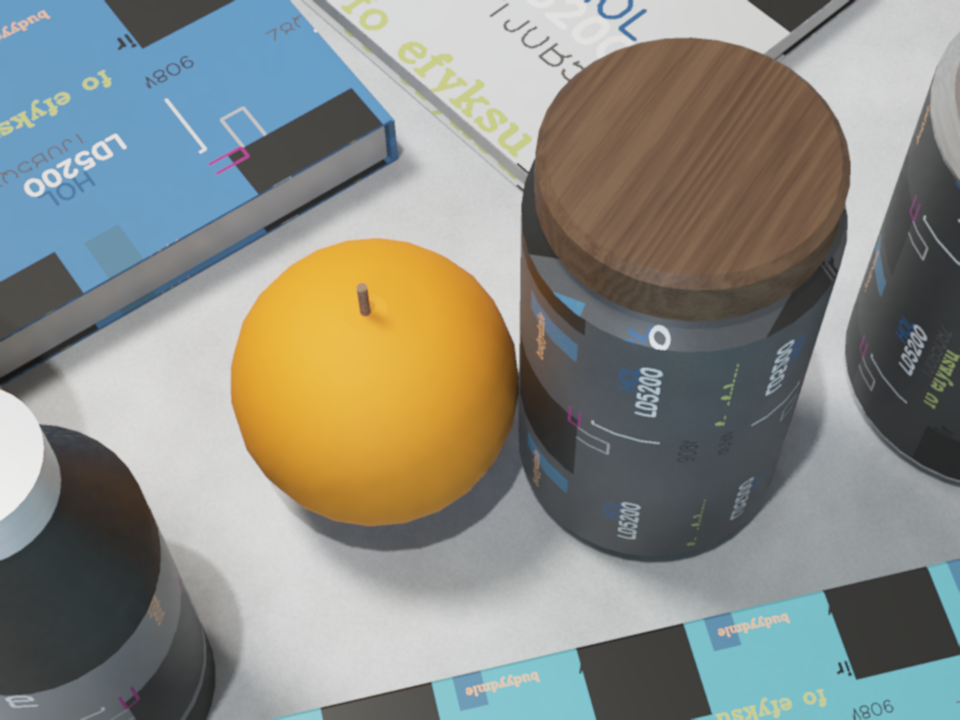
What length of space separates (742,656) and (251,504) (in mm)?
141

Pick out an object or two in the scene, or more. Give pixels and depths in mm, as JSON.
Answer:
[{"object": "jar", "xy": [673, 287], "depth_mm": 301}]

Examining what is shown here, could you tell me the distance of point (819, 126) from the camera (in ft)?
1.040

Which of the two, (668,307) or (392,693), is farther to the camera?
(392,693)

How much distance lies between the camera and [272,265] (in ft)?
1.486

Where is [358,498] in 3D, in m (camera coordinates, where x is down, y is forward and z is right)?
(0.032, 0.374, -0.028)

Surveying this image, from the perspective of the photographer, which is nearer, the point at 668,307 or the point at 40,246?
the point at 668,307

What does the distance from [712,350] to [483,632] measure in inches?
4.58

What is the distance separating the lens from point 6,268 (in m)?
0.431

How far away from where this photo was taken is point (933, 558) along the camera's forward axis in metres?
0.406

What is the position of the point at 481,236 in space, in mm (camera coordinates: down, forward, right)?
(-35, 457, 0)

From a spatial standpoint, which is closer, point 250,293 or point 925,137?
point 925,137

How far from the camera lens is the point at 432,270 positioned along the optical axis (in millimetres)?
381

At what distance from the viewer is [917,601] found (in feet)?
1.116

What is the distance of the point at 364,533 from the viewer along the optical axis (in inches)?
16.21

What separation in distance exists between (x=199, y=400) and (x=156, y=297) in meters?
0.035

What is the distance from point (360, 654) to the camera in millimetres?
396

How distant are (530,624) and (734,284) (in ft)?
0.428
